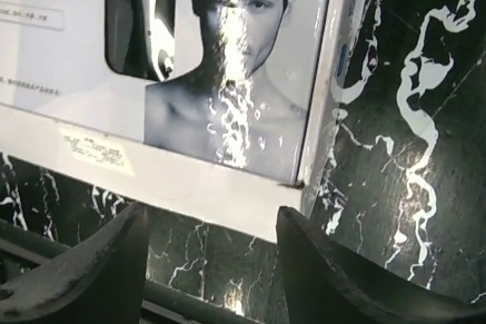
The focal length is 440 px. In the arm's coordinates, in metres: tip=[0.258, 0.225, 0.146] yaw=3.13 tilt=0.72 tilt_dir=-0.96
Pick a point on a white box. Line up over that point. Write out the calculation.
White box: pixel (225, 143)
Going straight down, the gripper lands at: (282, 154)
Gap right in the picture: about -0.030 m
Gap up in the picture: about 0.003 m
Picture right, in the arm's axes = (cos(yaw), sin(yaw)) = (cos(3.13), sin(3.13)) = (-1.000, 0.012)
Picture up, in the arm's axes = (-sin(yaw), cos(yaw)) = (-0.012, -1.000)
Move = gap right * picture right + gap up * picture up = -0.030 * (-1.000, 0.012) + 0.003 * (-0.012, -1.000) = (0.030, -0.003) m
New position = tip + move = (0.258, 0.225) + (0.030, -0.003) = (0.288, 0.222) m
Distance to move = sqrt(0.030^2 + (-0.003)^2) = 0.030 m
Lined up before the move (within 0.02 m)? 0.030 >= 0.02, so no
